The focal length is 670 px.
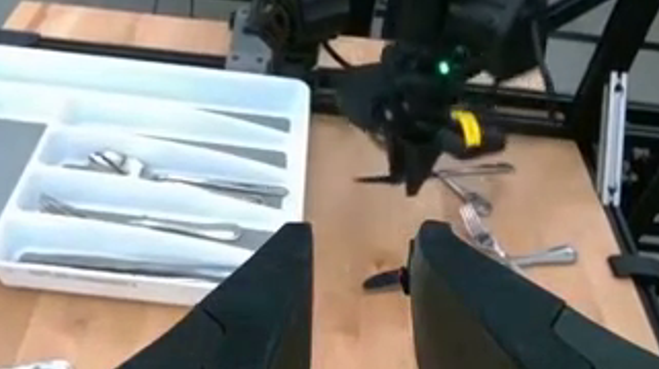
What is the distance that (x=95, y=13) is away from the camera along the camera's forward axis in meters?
0.884

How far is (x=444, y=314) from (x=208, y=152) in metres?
0.617

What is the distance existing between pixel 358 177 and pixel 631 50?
33.5cm

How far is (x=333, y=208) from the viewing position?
2.285 ft

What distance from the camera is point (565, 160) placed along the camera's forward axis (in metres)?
0.798

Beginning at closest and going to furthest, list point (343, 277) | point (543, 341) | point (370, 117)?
point (543, 341), point (370, 117), point (343, 277)

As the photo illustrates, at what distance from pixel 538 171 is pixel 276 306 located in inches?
29.44

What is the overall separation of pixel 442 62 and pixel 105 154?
13.76 inches

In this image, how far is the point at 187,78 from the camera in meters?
0.755

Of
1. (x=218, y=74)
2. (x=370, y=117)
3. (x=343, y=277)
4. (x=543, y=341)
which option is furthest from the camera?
(x=218, y=74)

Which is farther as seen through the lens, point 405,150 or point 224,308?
point 405,150

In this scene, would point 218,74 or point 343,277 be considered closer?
point 343,277

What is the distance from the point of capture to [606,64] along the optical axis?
0.758 metres

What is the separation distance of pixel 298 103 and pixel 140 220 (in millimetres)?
229

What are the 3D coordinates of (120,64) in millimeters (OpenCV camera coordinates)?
(-240, -138, 745)

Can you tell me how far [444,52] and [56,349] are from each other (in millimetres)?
398

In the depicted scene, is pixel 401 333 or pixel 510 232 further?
pixel 510 232

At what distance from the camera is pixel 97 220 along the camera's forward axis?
59.8 centimetres

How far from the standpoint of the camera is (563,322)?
0.073 meters

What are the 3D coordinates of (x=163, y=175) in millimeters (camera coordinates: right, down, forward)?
(-170, -10, 673)

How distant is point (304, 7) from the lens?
0.686m

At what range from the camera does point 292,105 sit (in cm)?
76.5

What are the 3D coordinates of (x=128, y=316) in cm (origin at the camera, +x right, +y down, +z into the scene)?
(-17.3, 11.3, 57.1)
